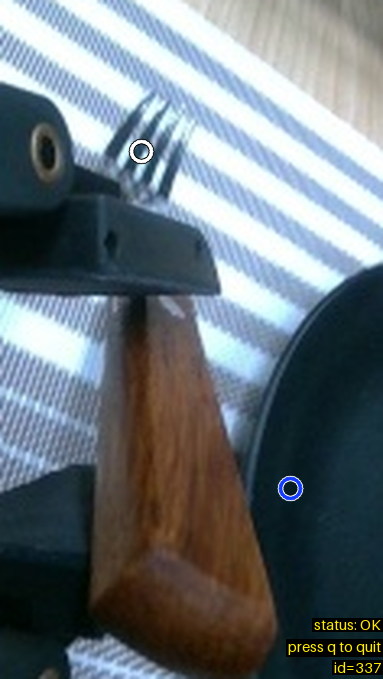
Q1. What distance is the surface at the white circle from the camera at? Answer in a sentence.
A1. Along the camera's viewing axis, the surface at the white circle is 0.220 meters out.

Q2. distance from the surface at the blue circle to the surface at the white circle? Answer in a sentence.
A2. Going straight from the surface at the blue circle to the surface at the white circle covers 0.112 meters.

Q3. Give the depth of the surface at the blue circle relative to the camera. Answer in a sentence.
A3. From the viewpoint of this photo, the surface at the blue circle is 0.193 meters away.

